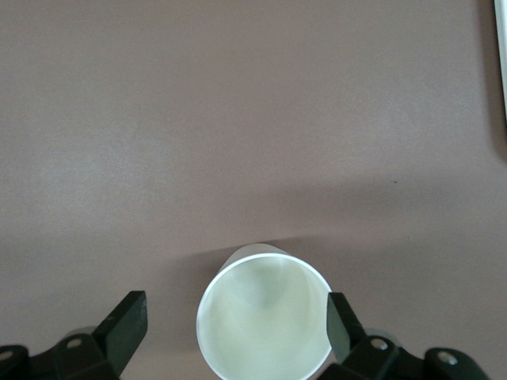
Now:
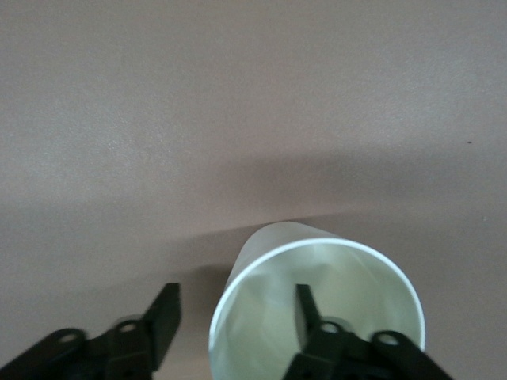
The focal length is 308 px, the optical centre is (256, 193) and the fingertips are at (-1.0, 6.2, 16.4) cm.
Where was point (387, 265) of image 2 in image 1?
[319, 280]
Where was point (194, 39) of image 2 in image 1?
[192, 109]
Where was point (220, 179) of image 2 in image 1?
[209, 212]
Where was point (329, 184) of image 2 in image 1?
[291, 214]
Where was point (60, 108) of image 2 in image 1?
[92, 161]
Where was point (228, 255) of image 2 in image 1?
[215, 269]
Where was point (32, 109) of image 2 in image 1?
[71, 162]
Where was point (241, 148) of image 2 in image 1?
[224, 188]
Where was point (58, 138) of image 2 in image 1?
[89, 183]
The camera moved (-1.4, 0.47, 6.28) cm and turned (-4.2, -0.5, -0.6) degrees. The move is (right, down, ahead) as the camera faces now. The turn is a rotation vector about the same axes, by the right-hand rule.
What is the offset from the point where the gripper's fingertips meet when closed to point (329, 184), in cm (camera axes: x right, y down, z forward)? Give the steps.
Match in image 1: (291, 214)
Lens distortion: small
Without the rotation = (291, 214) rotated by (4.2, 0.5, 0.6) degrees = (294, 192)
Disparity in x = 294 - 329 = -35 px
Pixels from centre = 294 - 256 = 38 px
Depth = (focal length * move right - pixels from centre * move ahead) / disparity = (308 * (-1.4) - 38 * 6.28) / (-35) = (-431.2 - 238.64) / (-35) = -669.84 / (-35) = 19.1 cm
Right of the camera = (x - centre x) * depth / focal length = (329 - 256) * 19.1 / 308 = 4.5 cm
Down from the camera = (y - centre y) * depth / focal length = (184 - 193) * 19.1 / 308 = -0.6 cm
From the fingertips = (right, down, depth) - fingertips = (4.5, -0.6, 19.1) - (-1.0, 6.2, 16.4) = (5.5, -6.8, 2.7) cm
Would the fingertips close on that exact spot? no
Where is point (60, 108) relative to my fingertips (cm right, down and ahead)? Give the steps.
Match in image 1: (92, 161)
Lens distortion: small
Without the rotation = (92, 161) rotated by (4.2, 0.5, 0.6) degrees = (94, 136)
Disparity in x = 94 - 60 = 34 px
Pixels from centre = 94 - 256 = -162 px
Depth = (focal length * move right - pixels from centre * move ahead) / disparity = (308 * (-1.4) - (-162) * 6.28) / 34 = (-431.2 - (-1017.36)) / 34 = 586.16 / 34 = 17.2 cm
Right of the camera ~ -11.0 cm
Down from the camera ~ -4.9 cm
From the fingertips = (right, down, depth) - fingertips = (-11.0, -4.9, 17.2) - (-1.0, 6.2, 16.4) = (-10.0, -11.1, 0.8) cm
Would the fingertips close on that exact spot? no
